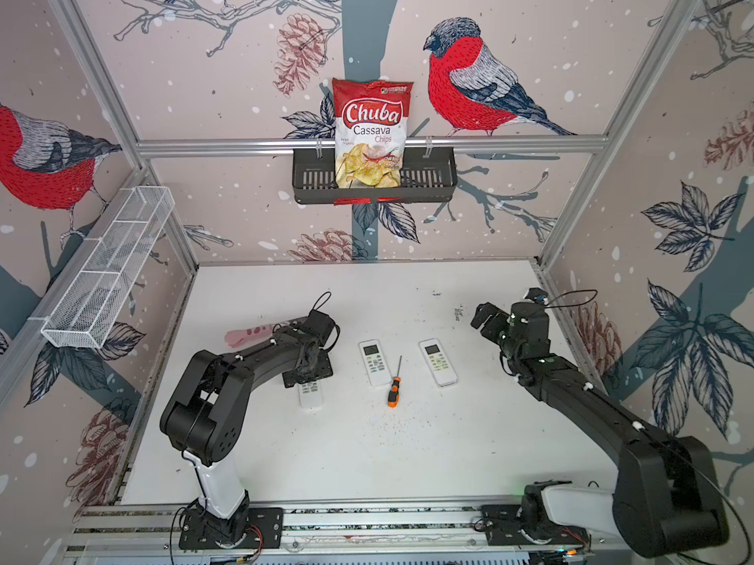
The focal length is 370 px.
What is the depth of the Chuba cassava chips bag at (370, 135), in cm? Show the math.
Endpoints: (333, 132), (406, 138)
Physical size ≈ 17.3 cm
Apparent size = sqrt((406 - 333)^2 + (138 - 132)^2) = 73 px
Depth = focal length * physical size / apparent size = 370 * 17.3 / 73 = 87.7 cm
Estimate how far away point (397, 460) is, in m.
0.838
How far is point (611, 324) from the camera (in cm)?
96.1
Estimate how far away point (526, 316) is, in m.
0.662
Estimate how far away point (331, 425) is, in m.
0.885
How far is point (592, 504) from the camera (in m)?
0.532
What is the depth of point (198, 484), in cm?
56.4
